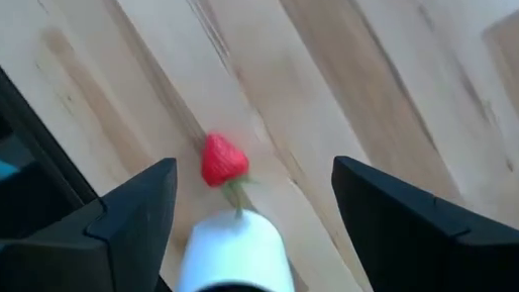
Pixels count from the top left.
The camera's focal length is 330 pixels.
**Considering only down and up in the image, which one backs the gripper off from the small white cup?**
up

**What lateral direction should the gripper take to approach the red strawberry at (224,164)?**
left

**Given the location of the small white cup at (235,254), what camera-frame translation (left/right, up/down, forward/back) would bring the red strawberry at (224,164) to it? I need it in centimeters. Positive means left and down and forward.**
[-0.7, 4.9, -1.8]

